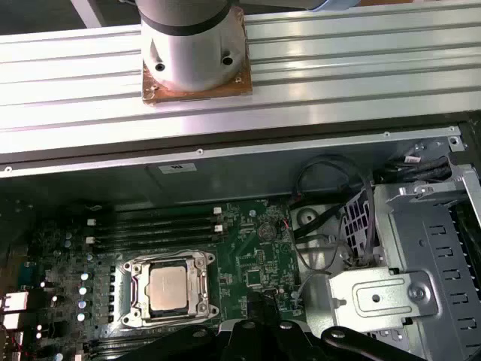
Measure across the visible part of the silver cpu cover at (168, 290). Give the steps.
Real size ≈ 7.4 cm
Edges: (165, 254), (171, 324)
Size in the image = sqrt((171 - 165)^2 + (324 - 254)^2) = 70 px
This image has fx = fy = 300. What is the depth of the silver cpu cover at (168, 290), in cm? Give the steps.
Distance = focal length * real size / size in the image = 300 * 7.4 / 70 = 31.7 cm
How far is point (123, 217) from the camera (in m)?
0.347
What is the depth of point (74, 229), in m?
0.341
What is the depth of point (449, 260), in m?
0.250
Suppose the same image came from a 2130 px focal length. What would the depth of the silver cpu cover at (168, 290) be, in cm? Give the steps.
Distance = focal length * real size / size in the image = 2130 * 7.4 / 70 = 225.2 cm
